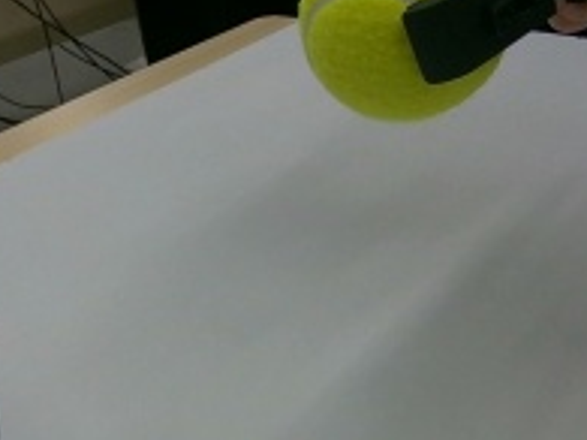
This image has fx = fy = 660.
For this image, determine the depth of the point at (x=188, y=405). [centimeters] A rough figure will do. 27 cm
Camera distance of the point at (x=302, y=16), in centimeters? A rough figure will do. 21 cm
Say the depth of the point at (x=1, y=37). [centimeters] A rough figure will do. 138 cm
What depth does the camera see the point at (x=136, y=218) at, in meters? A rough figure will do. 0.39 m
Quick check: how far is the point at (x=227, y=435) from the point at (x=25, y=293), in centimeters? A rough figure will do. 15 cm
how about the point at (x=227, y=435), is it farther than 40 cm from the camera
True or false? false
